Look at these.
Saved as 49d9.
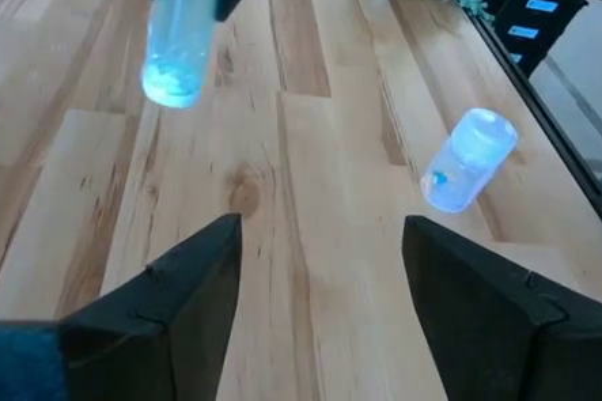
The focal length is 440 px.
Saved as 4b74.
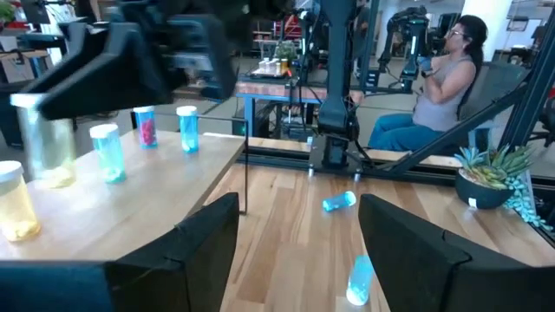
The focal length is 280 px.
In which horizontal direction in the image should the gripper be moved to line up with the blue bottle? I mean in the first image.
Right
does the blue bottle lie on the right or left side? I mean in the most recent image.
Right
